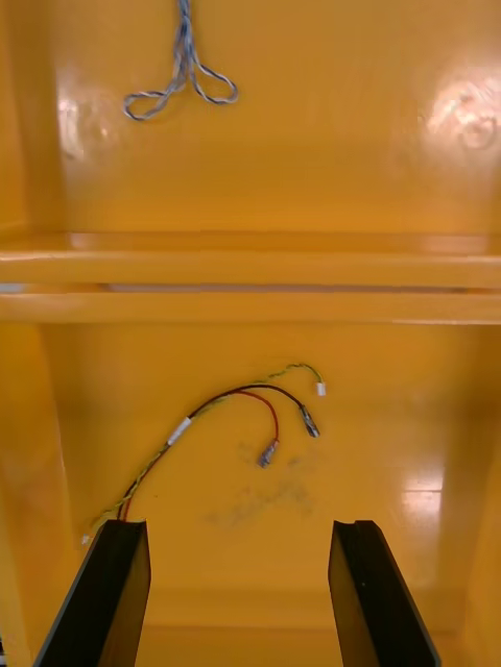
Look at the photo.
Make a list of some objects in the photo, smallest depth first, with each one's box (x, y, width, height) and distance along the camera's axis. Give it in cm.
blue white twisted cord: [123, 0, 115, 121]; 21.1 cm
yellow bin: [0, 0, 501, 667]; 23.5 cm
wire harness: [93, 363, 234, 171]; 29.3 cm

